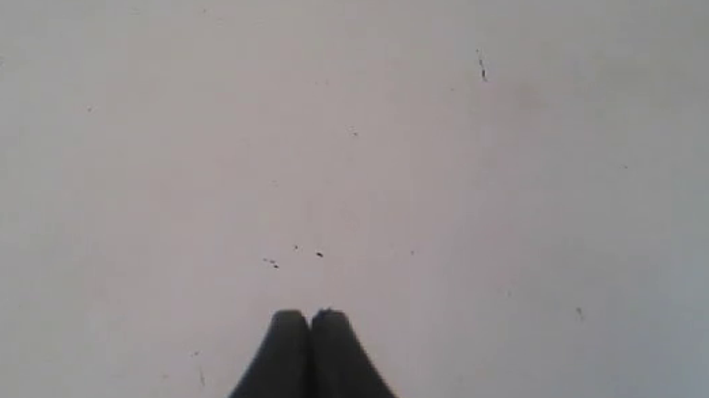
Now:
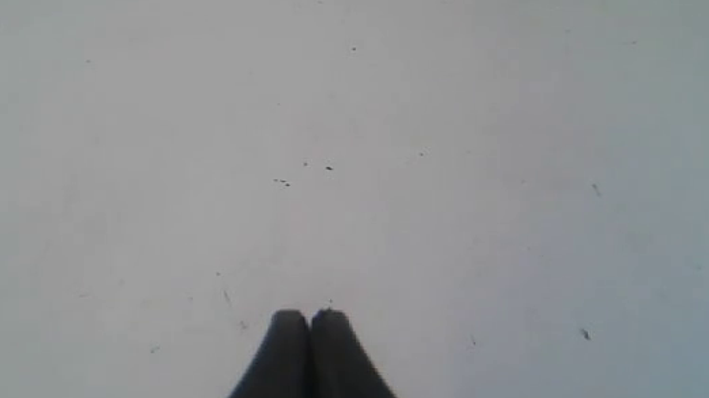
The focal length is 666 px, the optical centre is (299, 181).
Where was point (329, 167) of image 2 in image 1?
[319, 253]
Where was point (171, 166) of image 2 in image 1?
[161, 231]
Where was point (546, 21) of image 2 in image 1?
[543, 133]
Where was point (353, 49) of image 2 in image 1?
[355, 134]
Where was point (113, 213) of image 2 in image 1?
[95, 274]
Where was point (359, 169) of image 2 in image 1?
[349, 259]
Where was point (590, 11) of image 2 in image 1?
[585, 129]
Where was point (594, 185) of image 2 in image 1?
[578, 309]
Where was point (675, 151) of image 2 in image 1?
[659, 284]
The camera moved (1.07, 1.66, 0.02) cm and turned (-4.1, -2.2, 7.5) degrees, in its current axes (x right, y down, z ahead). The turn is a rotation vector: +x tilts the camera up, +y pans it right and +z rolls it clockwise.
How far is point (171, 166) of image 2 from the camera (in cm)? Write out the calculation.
Match in image 1: (161, 231)
Lens distortion: small
Corrected for the turn = (161, 231) rotated by (4.1, 2.2, -7.5) degrees = (192, 199)
Disparity in y = 199 − 166 = 33 px
Pixels from centre = 199 − 181 = 18 px
Depth = (focal length × move down − pixels from centre × move ahead) ÷ disparity = (666 × 1.66 − 18 × 0.02) ÷ 33 = (1105.56 − 0.36) ÷ 33 = 1105.2 ÷ 33 = 33.5 cm
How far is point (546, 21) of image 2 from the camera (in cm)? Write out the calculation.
Match in image 1: (543, 133)
Lens distortion: small
Corrected for the turn = (543, 133) rotated by (4.1, 2.2, -7.5) degrees = (563, 50)
Disparity in y = 50 − 21 = 29 px
Pixels from centre = 50 − 181 = -131 px
Depth = (focal length × move down − pixels from centre × move ahead) ÷ disparity = (666 × 1.66 − (-131) × 0.02) ÷ 29 = (1105.56 − (-2.62)) ÷ 29 = 1108.18 ÷ 29 = 38.2 cm
